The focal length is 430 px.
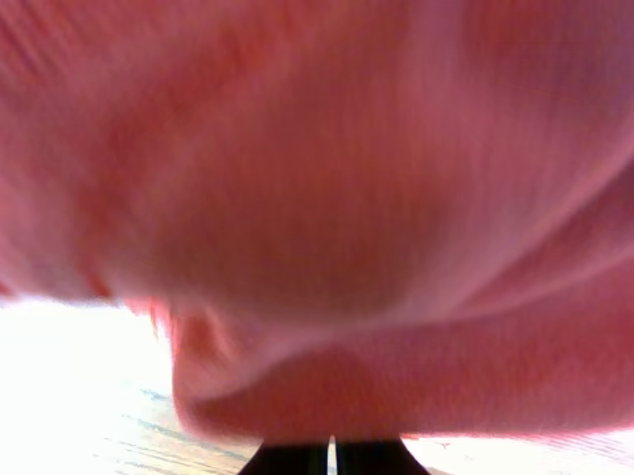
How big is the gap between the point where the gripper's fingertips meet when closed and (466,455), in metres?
0.07

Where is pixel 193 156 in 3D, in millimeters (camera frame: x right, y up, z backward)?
(-18, 12, -62)

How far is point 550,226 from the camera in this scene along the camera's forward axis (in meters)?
0.08

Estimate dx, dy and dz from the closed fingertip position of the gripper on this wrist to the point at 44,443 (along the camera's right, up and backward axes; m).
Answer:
(-0.073, -0.020, -0.018)

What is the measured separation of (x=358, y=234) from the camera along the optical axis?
0.07 meters

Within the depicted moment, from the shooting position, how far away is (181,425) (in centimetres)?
10.9

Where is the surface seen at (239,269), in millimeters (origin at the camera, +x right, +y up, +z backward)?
(-13, -6, -75)

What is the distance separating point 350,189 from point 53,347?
0.224 feet

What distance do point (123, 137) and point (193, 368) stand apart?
0.167 feet

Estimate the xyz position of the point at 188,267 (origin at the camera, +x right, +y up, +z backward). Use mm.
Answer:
(-22, -5, -74)

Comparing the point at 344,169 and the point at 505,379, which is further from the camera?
the point at 505,379

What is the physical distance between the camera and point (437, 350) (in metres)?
0.09

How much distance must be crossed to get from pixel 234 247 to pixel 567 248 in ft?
0.20

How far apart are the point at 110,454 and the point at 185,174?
96 mm

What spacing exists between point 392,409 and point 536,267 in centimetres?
4.6

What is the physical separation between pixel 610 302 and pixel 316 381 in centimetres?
6.8

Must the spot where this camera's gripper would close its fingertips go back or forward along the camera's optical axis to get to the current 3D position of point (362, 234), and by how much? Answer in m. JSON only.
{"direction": "back", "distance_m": 0.023}

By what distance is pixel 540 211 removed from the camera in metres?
0.07

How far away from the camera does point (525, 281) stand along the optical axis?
0.277ft

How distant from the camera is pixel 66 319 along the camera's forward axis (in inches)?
3.22

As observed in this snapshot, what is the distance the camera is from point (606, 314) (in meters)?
0.10

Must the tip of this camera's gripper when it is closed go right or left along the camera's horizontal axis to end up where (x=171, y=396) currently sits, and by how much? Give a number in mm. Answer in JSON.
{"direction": "left", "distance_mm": 36}

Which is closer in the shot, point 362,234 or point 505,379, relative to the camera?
point 362,234

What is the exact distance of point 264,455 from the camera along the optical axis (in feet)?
0.19

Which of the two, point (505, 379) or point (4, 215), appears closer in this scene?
point (4, 215)
